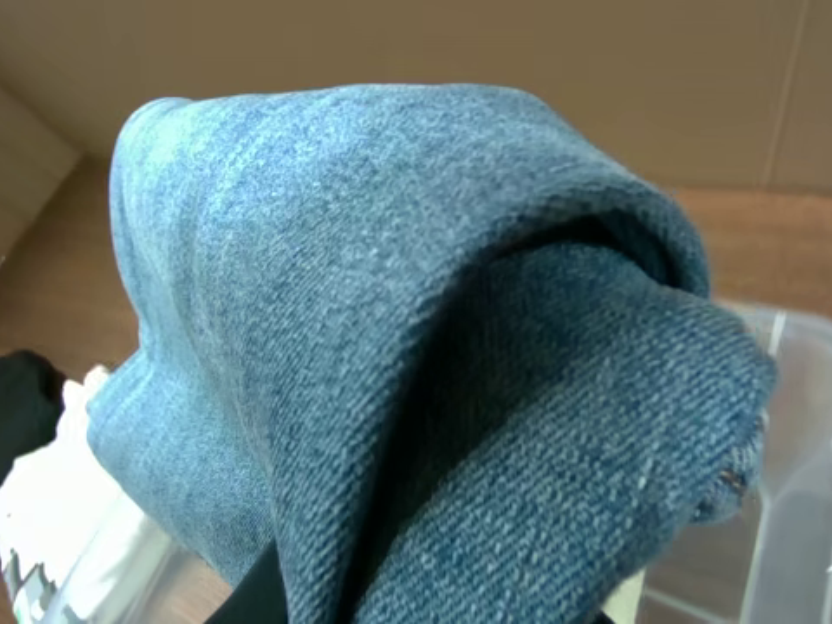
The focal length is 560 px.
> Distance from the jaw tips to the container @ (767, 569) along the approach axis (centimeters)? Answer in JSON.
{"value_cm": 11.3}
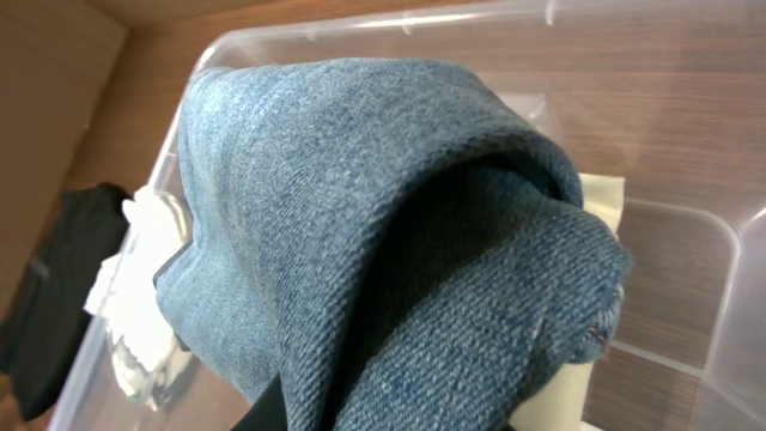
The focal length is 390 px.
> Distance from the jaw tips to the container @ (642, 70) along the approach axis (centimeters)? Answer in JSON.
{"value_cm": 16.6}
